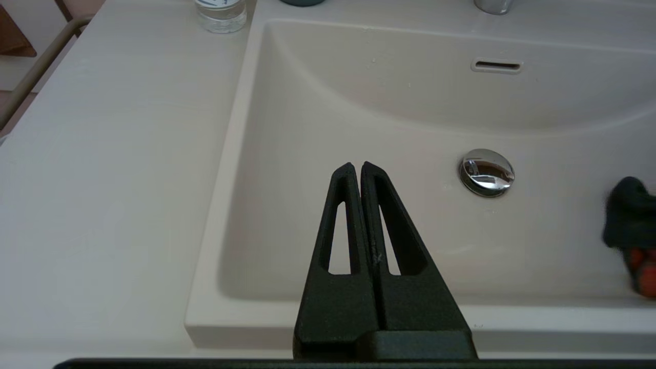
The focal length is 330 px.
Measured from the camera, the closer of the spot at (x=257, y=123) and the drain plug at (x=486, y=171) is the spot at (x=257, y=123).
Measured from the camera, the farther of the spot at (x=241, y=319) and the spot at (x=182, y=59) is the spot at (x=182, y=59).
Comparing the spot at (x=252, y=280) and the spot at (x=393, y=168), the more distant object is the spot at (x=393, y=168).
